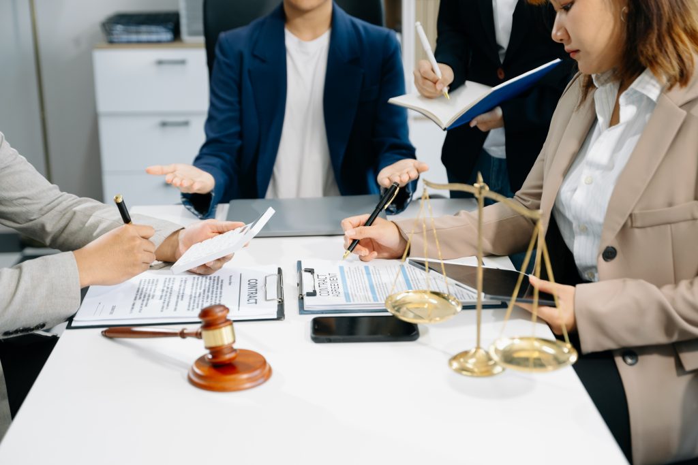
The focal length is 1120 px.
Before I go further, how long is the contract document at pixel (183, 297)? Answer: 0.28 metres end to end.
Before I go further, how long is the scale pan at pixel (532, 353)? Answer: 0.10 metres end to end.
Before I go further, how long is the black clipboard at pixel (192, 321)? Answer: 0.30 metres end to end.
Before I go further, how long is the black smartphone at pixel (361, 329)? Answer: 0.14 metres end to end.
